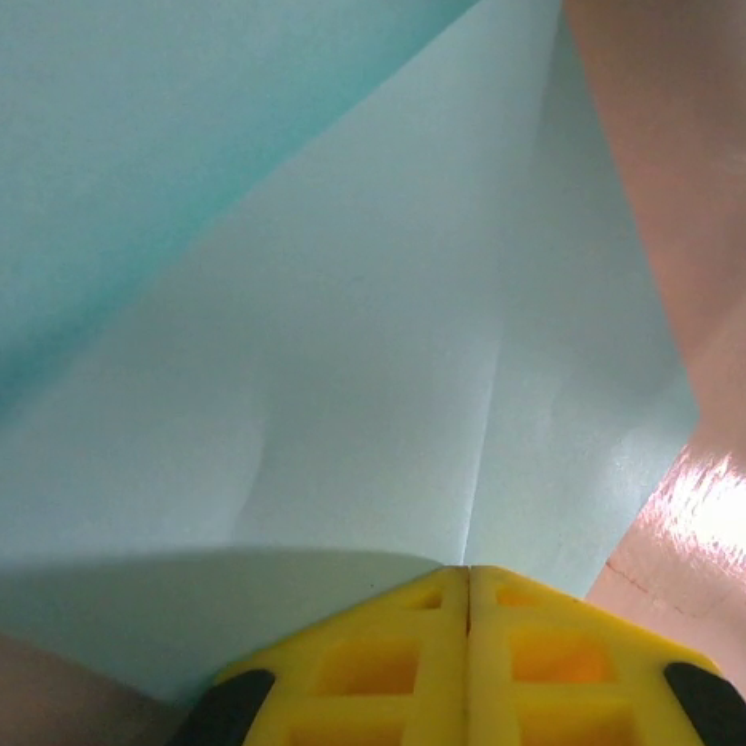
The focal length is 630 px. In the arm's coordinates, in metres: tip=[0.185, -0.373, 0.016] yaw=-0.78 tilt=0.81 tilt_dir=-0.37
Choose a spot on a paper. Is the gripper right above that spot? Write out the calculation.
Paper: pixel (345, 304)
Going straight down, the gripper lands at: (455, 593)
Error right in the image ≈ -0.017 m
Error up in the image ≈ 0.045 m
Image right, in the arm's axes = (cos(yaw), sin(yaw)) = (cos(-0.78), sin(-0.78)) = (0.711, -0.703)
Image up, in the arm's axes = (-sin(yaw), cos(yaw)) = (0.703, 0.711)
Move = error right × image right + error up × image up = -0.017 × (0.711, -0.703) + 0.045 × (0.703, 0.711) = (0.020, 0.044) m
Goal = tip + move = (0.185, -0.373) + (0.020, 0.044) = (0.205, -0.329) m
Distance to move = √(0.020² + 0.044²) = 0.048 m
Lined up (within 0.02 m)? 0.048 ≥ 0.02, so no
